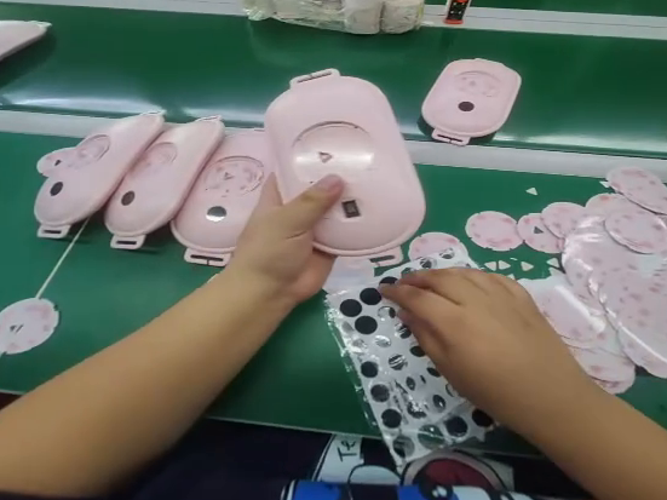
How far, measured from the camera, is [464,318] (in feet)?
0.794

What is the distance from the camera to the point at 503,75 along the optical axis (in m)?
0.400

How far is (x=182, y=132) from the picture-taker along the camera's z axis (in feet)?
1.149

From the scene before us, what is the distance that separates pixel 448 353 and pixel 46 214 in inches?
14.46

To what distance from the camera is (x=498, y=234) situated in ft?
1.145

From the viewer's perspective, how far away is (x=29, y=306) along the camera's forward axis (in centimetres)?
34.1

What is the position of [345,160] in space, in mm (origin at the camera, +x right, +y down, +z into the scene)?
(8, -79, 242)

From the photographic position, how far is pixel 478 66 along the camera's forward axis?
40.3 cm

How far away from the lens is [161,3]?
0.512m

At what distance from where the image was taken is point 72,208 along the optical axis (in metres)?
0.342

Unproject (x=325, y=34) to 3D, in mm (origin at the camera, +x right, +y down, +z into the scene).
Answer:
(-12, -430, 500)

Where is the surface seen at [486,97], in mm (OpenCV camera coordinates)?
(174, -225, 387)

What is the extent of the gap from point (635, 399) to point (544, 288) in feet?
0.349

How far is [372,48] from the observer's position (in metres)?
0.513
